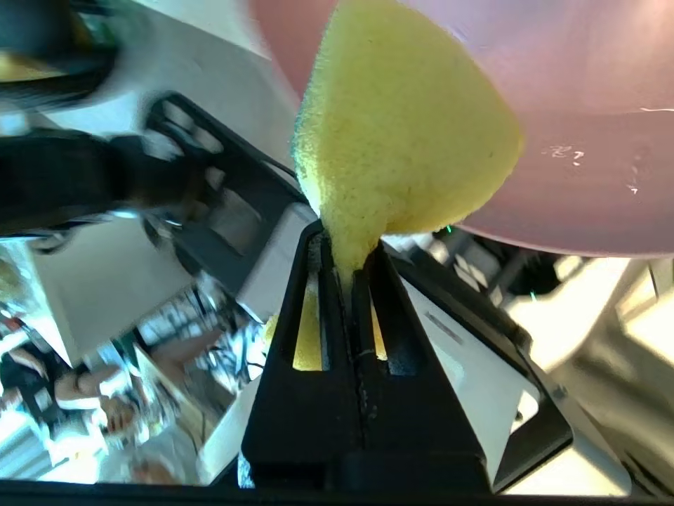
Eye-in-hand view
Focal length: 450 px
What distance is the spot at pixel (585, 306) from the camera at, in centimetres?
98 cm
What distance is the spot at pixel (450, 314) from the camera at, in centimetres?
43 cm
What distance is the spot at pixel (124, 318) from the camera at, in centimetres?
158 cm
